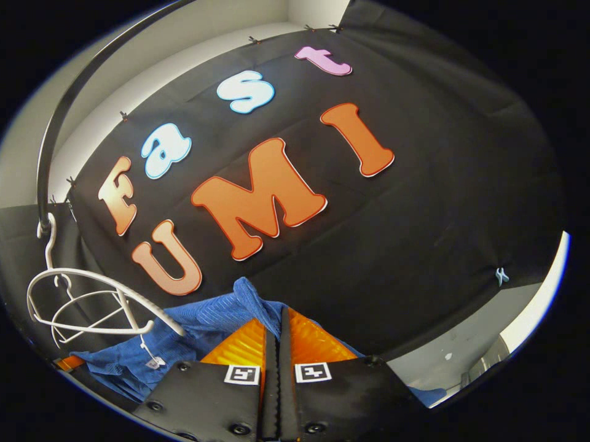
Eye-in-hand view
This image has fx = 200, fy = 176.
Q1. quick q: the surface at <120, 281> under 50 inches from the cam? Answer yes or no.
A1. yes

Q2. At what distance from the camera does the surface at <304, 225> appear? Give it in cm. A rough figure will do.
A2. approx. 62 centimeters

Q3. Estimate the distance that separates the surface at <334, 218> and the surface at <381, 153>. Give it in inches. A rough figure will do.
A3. approx. 13 inches

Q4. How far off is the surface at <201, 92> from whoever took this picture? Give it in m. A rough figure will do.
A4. approx. 0.63 meters

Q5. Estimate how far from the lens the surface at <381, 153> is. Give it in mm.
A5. approx. 613 millimeters

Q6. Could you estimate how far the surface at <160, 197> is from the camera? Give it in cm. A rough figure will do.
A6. approx. 63 centimeters

